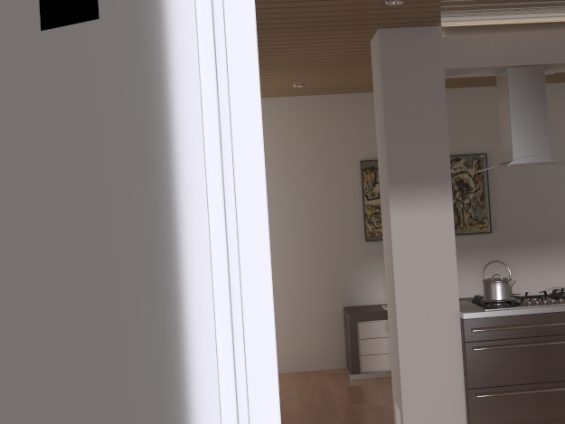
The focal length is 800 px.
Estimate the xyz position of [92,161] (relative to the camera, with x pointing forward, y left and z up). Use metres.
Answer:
(1.48, 0.34, 0.09)

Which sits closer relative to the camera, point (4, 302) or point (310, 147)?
point (4, 302)

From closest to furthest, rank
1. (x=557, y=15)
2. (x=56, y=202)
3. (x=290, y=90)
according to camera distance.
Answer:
1. (x=56, y=202)
2. (x=557, y=15)
3. (x=290, y=90)

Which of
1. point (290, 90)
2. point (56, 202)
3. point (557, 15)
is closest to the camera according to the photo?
point (56, 202)

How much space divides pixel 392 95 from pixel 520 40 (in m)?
0.89

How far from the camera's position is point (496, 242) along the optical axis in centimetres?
791

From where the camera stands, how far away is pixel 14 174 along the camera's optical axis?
148 cm

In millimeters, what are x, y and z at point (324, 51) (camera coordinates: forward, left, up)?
(5587, -292, 1127)

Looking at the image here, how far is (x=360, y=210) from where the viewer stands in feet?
25.9

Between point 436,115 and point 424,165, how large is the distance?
33 centimetres

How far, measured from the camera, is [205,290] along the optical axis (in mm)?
1490

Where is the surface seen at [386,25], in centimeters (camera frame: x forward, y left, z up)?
(487, -64, 114)

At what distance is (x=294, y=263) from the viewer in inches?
310

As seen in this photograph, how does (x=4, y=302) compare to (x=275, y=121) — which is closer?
(x=4, y=302)

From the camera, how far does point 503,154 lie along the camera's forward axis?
206 inches

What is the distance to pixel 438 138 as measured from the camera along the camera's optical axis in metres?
4.95

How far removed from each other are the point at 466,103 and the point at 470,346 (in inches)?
143

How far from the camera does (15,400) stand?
58.5 inches

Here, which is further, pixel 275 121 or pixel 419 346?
pixel 275 121

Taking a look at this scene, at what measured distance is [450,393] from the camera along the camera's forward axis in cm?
496

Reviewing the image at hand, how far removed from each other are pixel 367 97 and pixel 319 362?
8.70 feet

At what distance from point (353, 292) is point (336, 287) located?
6.9 inches

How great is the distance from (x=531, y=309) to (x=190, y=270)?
384 cm
